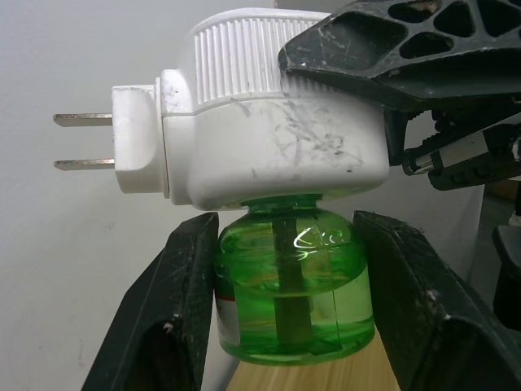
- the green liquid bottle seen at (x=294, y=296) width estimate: 1.5 in
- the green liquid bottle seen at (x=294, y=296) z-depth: 3.0 in
